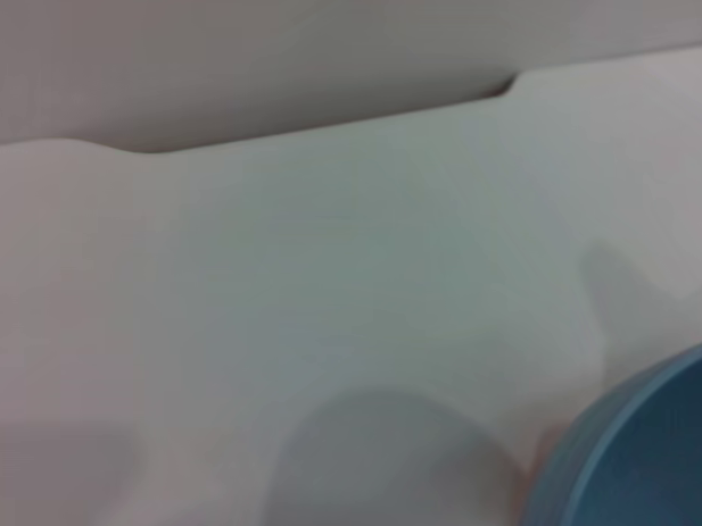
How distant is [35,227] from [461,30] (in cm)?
32.5

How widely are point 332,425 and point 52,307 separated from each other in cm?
15.6

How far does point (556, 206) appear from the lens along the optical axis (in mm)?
500

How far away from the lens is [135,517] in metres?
0.294

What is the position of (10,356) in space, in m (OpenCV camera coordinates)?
(-0.164, 0.045, 0.337)

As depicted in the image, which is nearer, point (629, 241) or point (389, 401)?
point (389, 401)

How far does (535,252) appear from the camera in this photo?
1.512ft

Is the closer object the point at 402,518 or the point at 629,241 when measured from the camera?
the point at 402,518

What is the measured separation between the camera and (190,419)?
32.4cm

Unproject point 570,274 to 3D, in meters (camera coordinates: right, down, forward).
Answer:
(0.144, 0.008, 0.460)

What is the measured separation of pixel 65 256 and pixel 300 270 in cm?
12.7

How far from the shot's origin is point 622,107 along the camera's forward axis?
0.620 metres

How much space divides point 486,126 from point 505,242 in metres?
0.118

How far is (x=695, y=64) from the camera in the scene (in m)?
0.717

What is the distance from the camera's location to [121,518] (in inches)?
11.54

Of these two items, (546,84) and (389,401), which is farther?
(546,84)

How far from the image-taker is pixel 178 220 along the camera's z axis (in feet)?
1.294

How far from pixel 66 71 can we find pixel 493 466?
32.3 centimetres

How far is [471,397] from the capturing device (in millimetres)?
371

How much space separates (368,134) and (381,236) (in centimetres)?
9.3

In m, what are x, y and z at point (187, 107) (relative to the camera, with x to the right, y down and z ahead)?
(-0.110, -0.105, 0.466)
